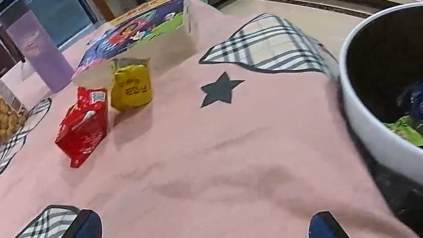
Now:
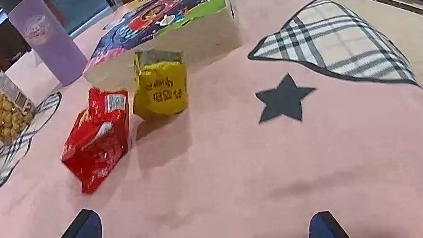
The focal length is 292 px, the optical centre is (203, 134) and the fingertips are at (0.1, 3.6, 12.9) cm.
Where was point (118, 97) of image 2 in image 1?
[100, 93]
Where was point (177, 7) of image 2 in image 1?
[147, 25]
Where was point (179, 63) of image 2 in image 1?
[144, 66]
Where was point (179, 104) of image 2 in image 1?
[145, 97]
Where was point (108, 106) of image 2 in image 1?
[92, 99]
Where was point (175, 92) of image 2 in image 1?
[141, 88]
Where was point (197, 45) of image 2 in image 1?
[160, 53]
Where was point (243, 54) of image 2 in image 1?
[195, 59]
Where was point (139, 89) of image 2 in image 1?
[114, 86]
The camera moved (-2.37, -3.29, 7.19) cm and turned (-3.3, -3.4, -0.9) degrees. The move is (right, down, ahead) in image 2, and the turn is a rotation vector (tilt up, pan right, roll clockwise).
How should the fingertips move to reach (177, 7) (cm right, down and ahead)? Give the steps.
In image 1: (147, 25)
Lens distortion: too large to triangulate
Depth ≈ 30.9 cm
Right of the camera ≈ -3.0 cm
Down from the camera ≈ -14.4 cm
Offset = (right, down, depth) - fingertips = (-3.0, -14.4, 30.9) - (0.1, 3.6, 12.9) = (-3.1, -18.0, 18.0) cm
Is that point where the fingertips would close? no
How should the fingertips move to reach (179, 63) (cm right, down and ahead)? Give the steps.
In image 1: (144, 66)
Lens distortion: too large to triangulate
Depth ≈ 21.5 cm
Right of the camera = (x - centre x) × depth / focal length = (179 - 203) × 21.5 / 292 = -1.8 cm
Down from the camera = (y - centre y) × depth / focal length = (63 - 134) × 21.5 / 292 = -5.2 cm
Offset = (right, down, depth) - fingertips = (-1.8, -5.2, 21.5) - (0.1, 3.6, 12.9) = (-1.9, -8.8, 8.6) cm
Is that point where the fingertips would close? no
